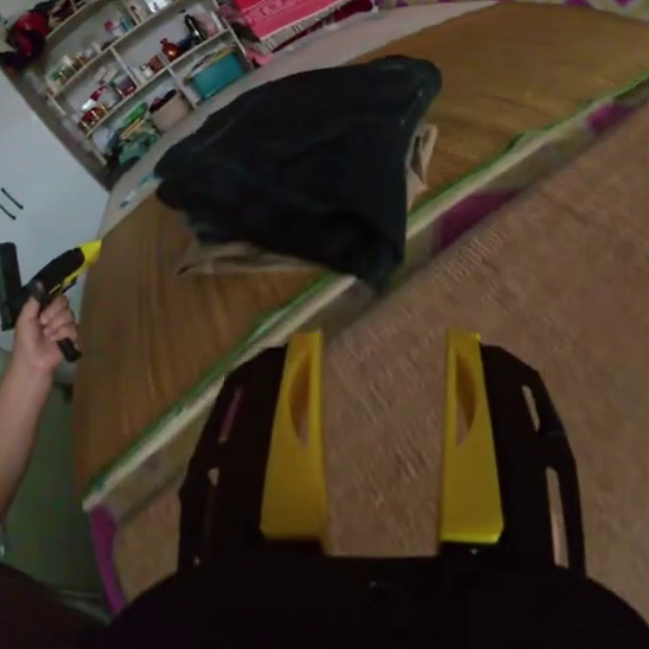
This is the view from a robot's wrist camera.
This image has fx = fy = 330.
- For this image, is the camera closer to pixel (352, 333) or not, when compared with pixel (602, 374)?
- No
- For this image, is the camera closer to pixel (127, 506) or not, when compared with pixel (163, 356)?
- Yes
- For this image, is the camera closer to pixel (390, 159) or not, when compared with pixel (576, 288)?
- No
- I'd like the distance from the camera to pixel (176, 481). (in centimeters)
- The range from the camera to pixel (176, 481) is 34.1 cm.
